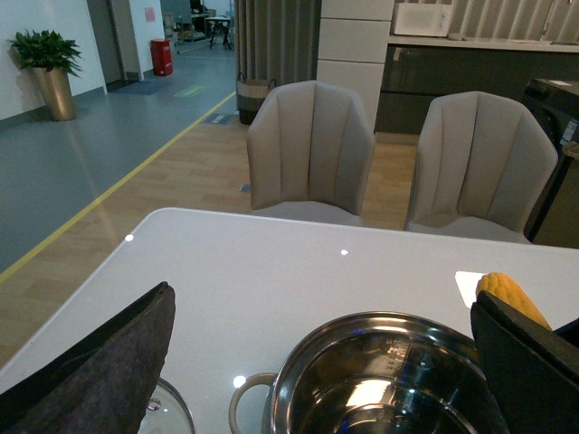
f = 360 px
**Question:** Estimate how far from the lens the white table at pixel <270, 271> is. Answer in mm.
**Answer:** 677 mm

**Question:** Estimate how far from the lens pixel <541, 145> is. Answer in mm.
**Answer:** 1154 mm

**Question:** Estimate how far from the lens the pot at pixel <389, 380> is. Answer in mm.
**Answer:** 394 mm

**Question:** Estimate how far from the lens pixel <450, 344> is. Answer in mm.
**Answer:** 358 mm

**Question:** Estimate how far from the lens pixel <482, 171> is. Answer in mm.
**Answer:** 1280 mm

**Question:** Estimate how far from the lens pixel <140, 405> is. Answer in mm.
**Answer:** 83 mm

